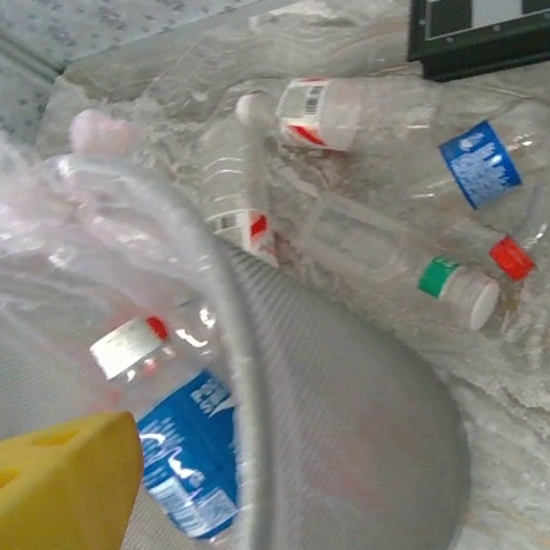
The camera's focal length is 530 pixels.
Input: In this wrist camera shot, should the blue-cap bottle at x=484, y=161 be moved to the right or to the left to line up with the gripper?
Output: left
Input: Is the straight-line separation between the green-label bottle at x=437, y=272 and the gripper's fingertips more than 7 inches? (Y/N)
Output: Y
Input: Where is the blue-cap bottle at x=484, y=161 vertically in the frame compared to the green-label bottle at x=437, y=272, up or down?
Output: up
